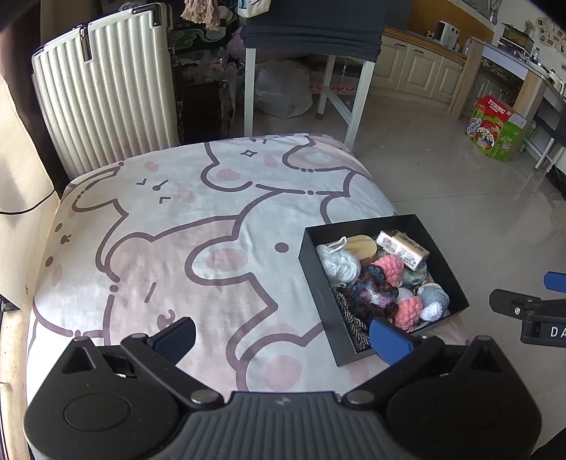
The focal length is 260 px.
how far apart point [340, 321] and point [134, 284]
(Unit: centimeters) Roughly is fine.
30 cm.

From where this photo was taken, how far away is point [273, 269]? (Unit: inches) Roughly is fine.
15 in.

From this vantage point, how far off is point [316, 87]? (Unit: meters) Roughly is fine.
1.03 m.

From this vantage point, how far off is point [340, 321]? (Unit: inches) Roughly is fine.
11 in.

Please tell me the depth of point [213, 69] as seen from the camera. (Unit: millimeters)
763 mm.

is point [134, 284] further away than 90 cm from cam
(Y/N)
N.

